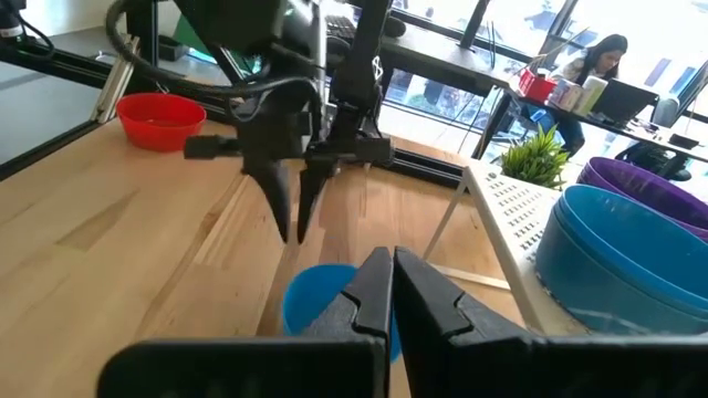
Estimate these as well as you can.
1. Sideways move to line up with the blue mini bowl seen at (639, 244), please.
Roughly 20.9 cm right.
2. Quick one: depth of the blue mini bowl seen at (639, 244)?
I'd estimate 27.9 cm.
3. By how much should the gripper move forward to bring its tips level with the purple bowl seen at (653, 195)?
23.7 cm from the fingertips.
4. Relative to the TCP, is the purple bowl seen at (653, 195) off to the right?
yes
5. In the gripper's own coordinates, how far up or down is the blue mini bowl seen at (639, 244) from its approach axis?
It's 7.4 cm down.
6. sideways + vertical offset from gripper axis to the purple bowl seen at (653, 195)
The gripper should go 27.9 cm right and 6.2 cm down.
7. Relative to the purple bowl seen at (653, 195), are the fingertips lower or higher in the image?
In the image, the fingertips appear lower than the purple bowl seen at (653, 195).
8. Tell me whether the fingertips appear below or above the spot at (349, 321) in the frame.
In the frame, the fingertips are above the spot at (349, 321).
